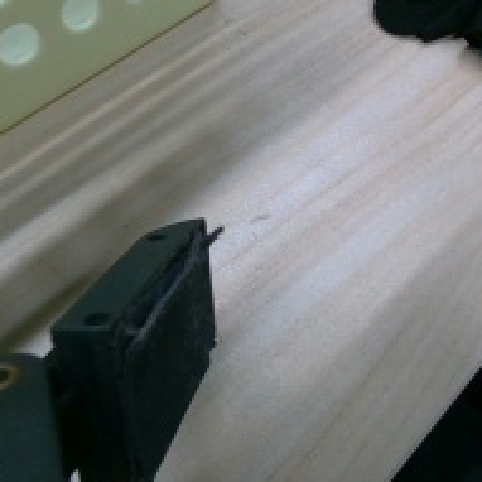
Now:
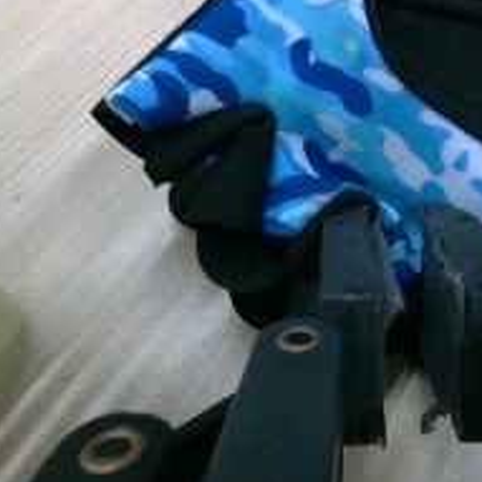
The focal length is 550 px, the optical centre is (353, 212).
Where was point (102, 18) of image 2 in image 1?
out of view
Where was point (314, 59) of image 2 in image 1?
out of view
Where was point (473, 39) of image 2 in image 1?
out of view
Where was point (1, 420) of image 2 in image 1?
[198, 43]
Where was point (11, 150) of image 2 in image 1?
out of view
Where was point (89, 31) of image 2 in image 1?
out of view
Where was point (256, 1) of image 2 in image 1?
out of view
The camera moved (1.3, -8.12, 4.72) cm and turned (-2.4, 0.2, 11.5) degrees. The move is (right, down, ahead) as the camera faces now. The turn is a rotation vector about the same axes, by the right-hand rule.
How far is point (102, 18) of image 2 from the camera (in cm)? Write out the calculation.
In image 1: out of view, so can't triangulate
Depth by eye ~ 14.6 cm
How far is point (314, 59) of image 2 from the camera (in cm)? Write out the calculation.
In image 1: out of view, so can't triangulate
Depth by eye ~ 8.8 cm
